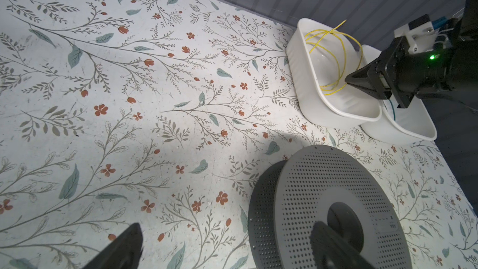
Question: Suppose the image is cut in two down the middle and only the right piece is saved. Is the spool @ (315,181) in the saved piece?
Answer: yes

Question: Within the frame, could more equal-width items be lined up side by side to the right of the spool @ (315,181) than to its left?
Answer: no

